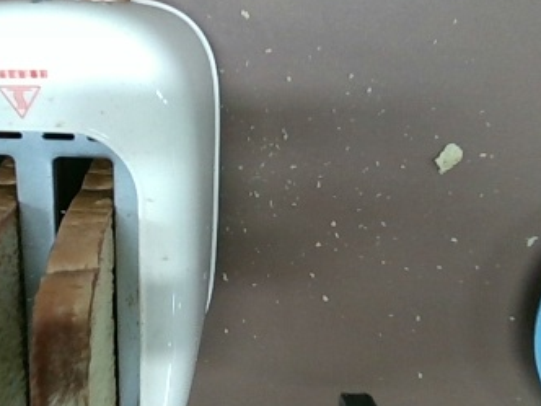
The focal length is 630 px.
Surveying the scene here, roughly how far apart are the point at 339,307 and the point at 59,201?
242 mm

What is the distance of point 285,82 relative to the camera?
402 millimetres

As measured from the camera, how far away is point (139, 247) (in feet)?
0.859

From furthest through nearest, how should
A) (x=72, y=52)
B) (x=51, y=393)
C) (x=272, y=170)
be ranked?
(x=272, y=170) → (x=72, y=52) → (x=51, y=393)

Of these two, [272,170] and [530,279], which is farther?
[530,279]

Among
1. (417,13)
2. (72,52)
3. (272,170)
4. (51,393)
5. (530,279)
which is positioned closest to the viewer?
(51,393)

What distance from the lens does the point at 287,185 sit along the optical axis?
1.385 ft

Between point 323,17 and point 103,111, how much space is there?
0.195 meters

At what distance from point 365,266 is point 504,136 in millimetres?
122

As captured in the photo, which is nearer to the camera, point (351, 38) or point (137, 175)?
point (137, 175)

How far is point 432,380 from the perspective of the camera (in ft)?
1.534

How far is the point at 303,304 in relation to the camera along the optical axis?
1.469 feet

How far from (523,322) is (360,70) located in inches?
8.14

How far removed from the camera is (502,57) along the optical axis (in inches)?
15.86

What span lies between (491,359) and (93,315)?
338 mm

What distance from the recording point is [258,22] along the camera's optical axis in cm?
39.0

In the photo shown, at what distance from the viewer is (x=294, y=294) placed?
44.6 centimetres

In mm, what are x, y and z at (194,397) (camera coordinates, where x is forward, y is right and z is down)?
(467, -56, 142)

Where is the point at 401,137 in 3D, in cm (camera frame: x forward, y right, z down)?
(41.5, 8.3, -4.2)

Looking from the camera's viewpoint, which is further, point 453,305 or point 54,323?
point 453,305

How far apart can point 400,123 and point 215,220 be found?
0.133 m

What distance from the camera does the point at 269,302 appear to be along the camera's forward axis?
447 millimetres

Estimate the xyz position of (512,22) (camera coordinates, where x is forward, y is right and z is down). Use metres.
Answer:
(0.397, 0.146, -0.110)
